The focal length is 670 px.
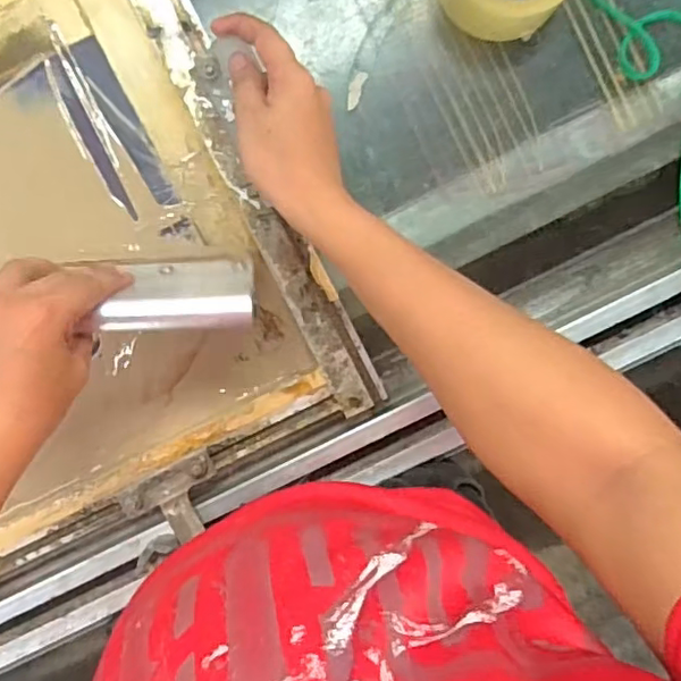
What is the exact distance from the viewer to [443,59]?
553 mm

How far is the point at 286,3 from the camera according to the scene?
1.760 ft

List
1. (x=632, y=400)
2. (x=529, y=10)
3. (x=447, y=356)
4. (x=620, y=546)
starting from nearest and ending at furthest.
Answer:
(x=620, y=546)
(x=632, y=400)
(x=447, y=356)
(x=529, y=10)

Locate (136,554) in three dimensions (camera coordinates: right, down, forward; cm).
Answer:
(-16.5, 17.3, 52.9)

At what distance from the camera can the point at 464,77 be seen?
555mm

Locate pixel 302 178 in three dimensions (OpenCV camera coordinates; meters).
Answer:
(-0.024, -0.098, 0.409)

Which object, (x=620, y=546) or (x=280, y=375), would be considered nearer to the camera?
(x=620, y=546)

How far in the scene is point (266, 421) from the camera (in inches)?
21.19

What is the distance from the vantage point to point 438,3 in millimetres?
543

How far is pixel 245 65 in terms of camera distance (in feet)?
1.489

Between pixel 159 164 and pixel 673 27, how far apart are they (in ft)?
1.380

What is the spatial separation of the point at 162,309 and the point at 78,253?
0.153 meters

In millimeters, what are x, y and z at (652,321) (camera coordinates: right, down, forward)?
(253, -15, 566)

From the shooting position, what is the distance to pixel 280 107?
1.377ft

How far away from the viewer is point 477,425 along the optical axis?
377 millimetres

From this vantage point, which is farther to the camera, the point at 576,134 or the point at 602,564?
the point at 576,134

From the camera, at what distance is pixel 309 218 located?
41.2 cm

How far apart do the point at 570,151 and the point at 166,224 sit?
0.334 metres

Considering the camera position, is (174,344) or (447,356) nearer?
(447,356)

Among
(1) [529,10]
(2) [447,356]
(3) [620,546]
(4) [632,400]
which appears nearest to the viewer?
(3) [620,546]

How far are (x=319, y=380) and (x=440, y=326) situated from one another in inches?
6.85

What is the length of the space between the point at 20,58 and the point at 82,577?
0.414 metres

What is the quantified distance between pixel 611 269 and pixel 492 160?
0.442 ft
